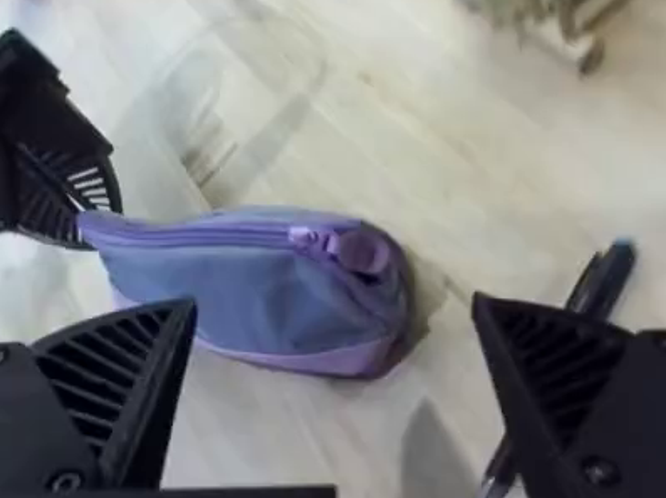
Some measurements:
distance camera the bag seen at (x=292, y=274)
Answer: Maybe 28.5 cm.
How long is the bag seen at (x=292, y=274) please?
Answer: Best guess, 17.5 cm.
